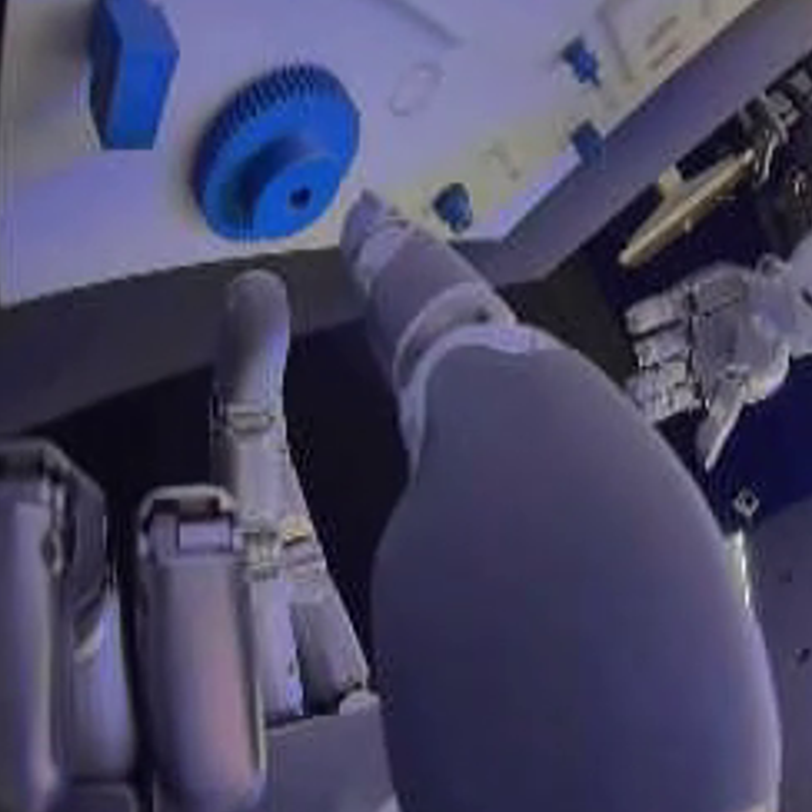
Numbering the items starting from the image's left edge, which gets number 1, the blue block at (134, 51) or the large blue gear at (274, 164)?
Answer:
The blue block.
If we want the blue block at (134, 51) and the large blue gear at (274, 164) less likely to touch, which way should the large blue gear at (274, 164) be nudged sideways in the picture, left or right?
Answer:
Right.
